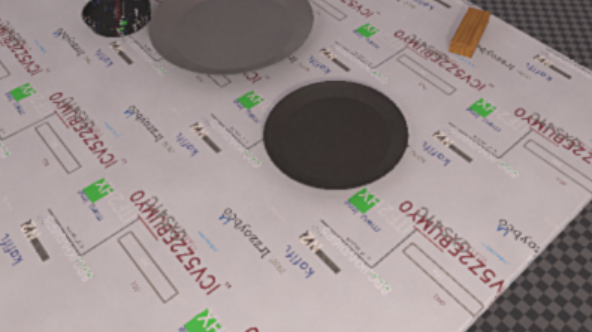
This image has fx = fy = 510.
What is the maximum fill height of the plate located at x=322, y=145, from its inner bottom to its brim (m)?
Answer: 0.008 m
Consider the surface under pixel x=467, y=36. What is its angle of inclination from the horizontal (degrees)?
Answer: 1°
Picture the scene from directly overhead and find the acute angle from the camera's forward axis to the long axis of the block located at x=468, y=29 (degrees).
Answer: 33°
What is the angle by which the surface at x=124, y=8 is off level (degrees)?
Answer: 0°
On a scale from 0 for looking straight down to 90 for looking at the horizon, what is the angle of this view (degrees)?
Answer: 38°
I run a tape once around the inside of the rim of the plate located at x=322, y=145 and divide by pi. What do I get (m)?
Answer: 0.137 m
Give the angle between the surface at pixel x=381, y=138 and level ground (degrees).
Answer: 0°
